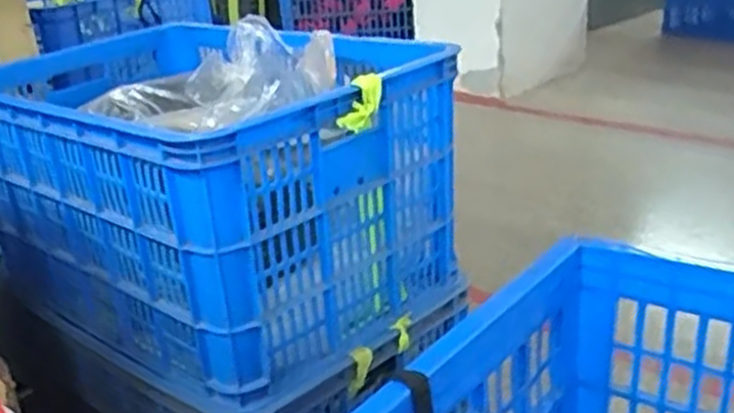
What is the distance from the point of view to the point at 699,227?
1.925 meters

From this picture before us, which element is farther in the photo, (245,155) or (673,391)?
(673,391)

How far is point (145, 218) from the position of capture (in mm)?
827

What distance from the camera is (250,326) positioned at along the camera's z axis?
0.804 m

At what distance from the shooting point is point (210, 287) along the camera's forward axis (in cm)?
78.8

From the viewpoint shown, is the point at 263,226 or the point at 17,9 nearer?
the point at 263,226

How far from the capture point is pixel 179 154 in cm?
73.5

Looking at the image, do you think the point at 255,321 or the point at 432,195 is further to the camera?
the point at 432,195

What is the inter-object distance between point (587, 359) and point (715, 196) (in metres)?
1.199

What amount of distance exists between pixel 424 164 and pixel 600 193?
3.935ft

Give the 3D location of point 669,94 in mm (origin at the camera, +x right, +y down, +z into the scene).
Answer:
(960, -356, 2727)

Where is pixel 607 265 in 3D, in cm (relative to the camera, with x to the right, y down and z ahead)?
(24.6, 6.1, 86.5)

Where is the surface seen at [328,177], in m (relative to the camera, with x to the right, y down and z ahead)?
(-0.040, -0.030, 0.847)

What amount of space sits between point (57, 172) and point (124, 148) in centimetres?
19.3

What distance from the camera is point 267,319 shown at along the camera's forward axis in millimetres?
823

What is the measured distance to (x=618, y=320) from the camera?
2.891 feet

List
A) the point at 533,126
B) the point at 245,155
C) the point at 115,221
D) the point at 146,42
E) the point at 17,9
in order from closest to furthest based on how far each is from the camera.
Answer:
the point at 245,155
the point at 115,221
the point at 17,9
the point at 146,42
the point at 533,126

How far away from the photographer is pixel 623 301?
2.855ft

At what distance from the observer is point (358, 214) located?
89.8cm

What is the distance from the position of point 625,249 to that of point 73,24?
4.092 feet

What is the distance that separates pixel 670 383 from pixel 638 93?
211.2cm

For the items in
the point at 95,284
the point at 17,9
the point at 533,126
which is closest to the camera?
the point at 95,284

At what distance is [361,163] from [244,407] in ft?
0.937
